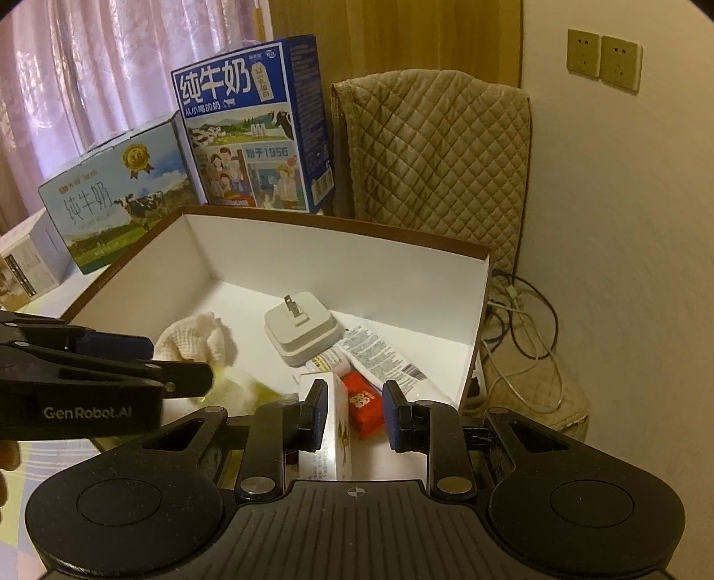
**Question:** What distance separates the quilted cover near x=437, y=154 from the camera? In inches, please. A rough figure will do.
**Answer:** 23 in, roughly.

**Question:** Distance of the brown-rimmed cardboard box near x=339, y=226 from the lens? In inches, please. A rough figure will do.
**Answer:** 11 in, roughly.

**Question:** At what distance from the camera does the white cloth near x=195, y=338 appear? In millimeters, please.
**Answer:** Maybe 292 mm.

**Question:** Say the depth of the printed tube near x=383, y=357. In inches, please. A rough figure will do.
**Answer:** I'd estimate 12 in.

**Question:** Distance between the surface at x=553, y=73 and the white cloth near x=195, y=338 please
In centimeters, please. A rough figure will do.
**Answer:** It's about 74 cm.

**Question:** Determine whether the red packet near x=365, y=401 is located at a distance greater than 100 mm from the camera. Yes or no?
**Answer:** yes

